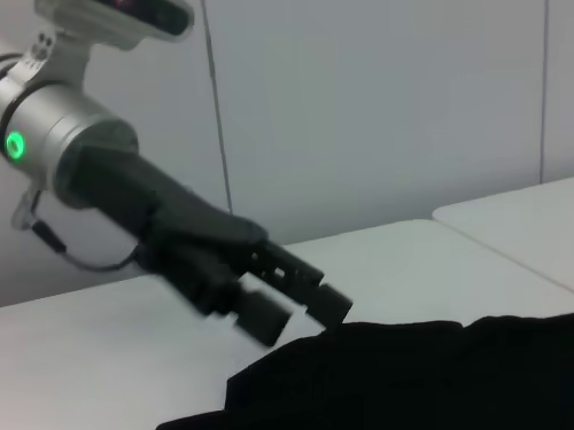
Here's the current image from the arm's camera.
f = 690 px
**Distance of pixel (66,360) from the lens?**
0.550 meters

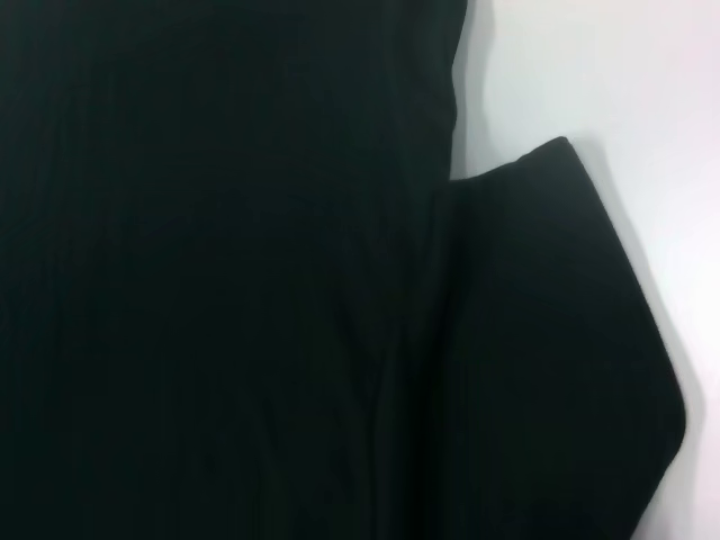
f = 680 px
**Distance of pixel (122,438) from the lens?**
0.300 meters

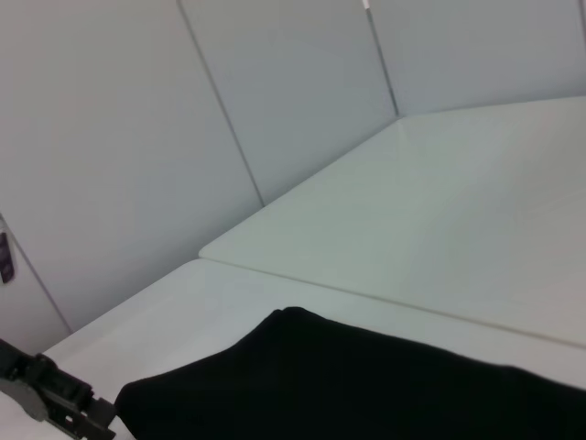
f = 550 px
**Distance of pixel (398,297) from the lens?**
0.584 meters

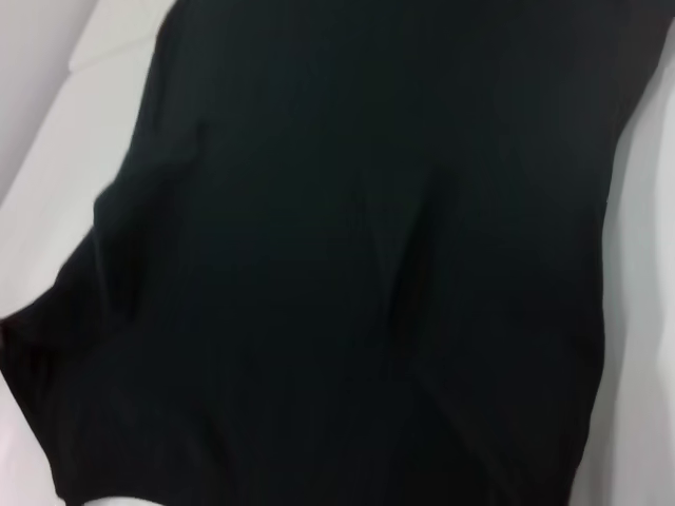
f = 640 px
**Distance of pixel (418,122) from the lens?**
0.354 meters

